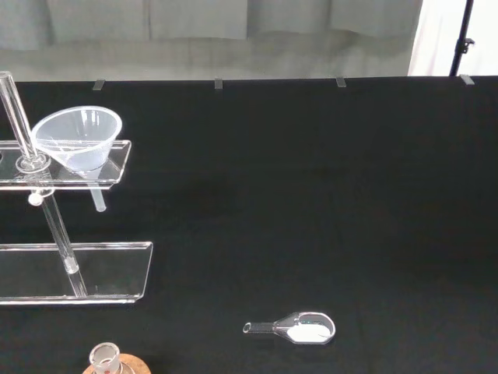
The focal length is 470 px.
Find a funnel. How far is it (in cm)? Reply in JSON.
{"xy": [78, 139], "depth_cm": 51.6}
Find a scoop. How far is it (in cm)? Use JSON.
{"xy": [299, 328], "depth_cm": 56.0}
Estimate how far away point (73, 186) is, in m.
0.494
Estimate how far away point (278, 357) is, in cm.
54.0
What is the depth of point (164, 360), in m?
0.537
